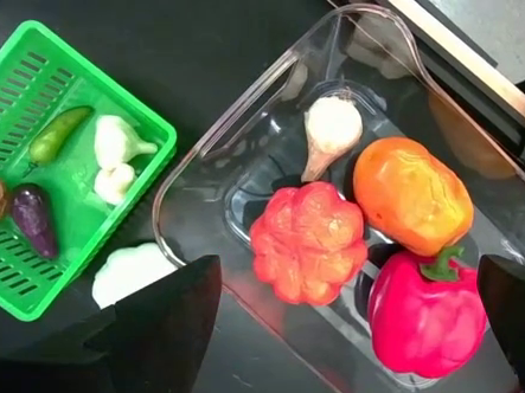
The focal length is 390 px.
To place the red-orange fruit at (306, 242) at the orange fruit at (411, 194), the robot would have to move it horizontally to the right in the image.
The white bulb, compared to the orange fruit at (411, 194), appears on the left side in the image.
Toward the red-orange fruit at (306, 242), the white bulb must move in the image in this vertical direction: down.
Horizontal move in the image needed to bring the white bulb to the red pepper: right.
